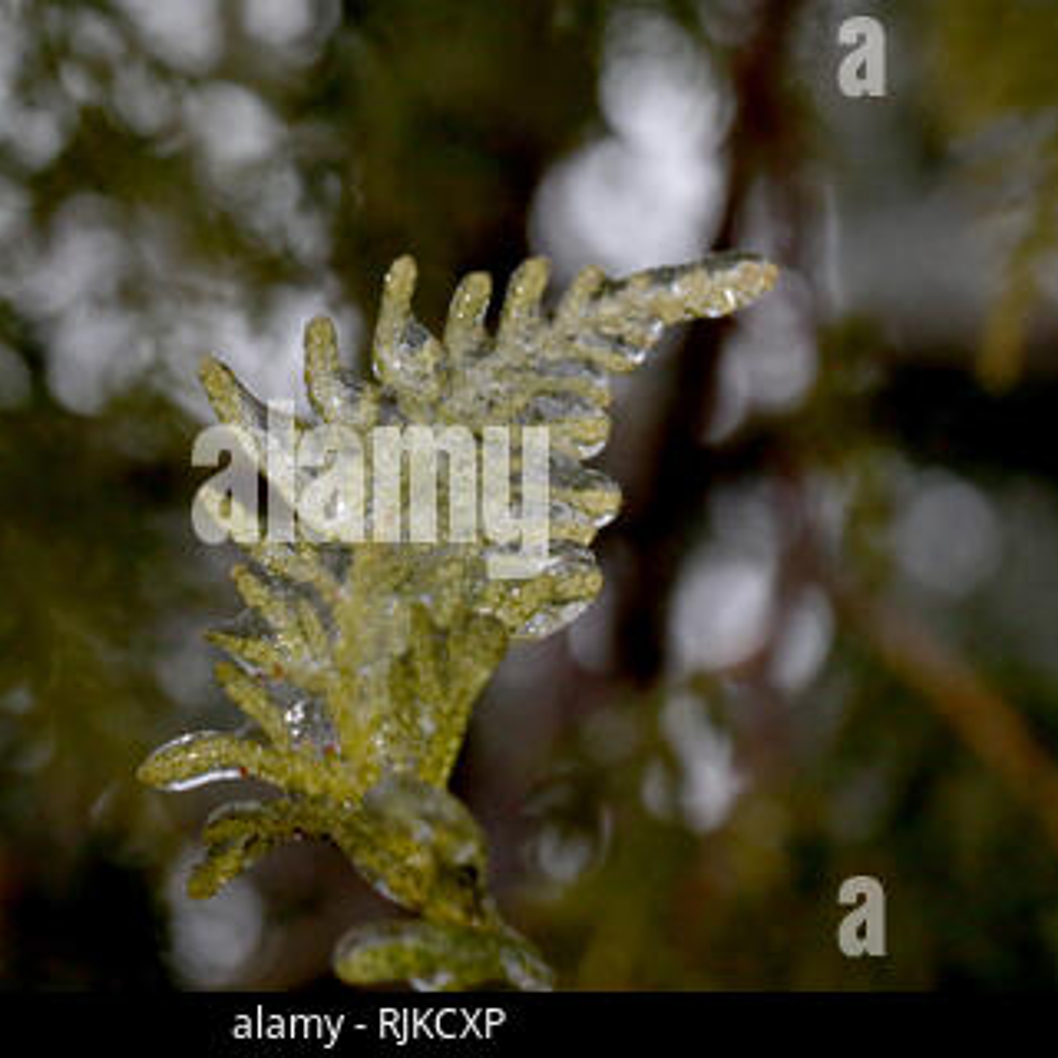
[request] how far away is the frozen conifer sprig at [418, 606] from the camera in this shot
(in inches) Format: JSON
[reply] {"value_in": 6.3}
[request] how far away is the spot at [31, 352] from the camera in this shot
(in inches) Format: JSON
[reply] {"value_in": 9.4}
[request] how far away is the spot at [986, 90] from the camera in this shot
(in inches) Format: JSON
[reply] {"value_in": 9.0}
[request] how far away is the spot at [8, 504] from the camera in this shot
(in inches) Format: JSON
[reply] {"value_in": 9.4}
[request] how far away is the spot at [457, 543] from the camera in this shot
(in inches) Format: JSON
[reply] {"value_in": 6.4}
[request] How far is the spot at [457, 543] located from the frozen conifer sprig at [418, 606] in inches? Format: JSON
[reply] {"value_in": 0.2}
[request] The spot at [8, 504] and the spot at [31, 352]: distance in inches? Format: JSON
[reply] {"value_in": 0.6}
